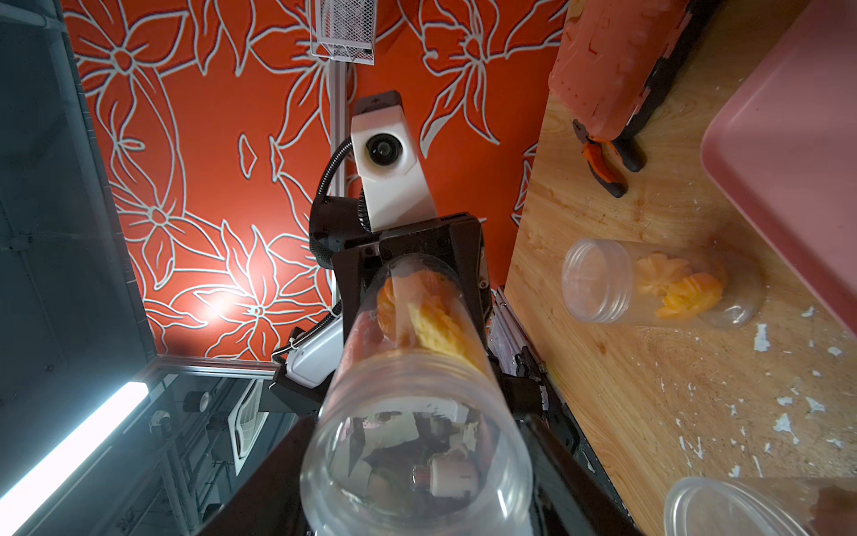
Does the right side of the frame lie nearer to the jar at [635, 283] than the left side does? Yes.
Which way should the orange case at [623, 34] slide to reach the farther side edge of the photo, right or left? Left.
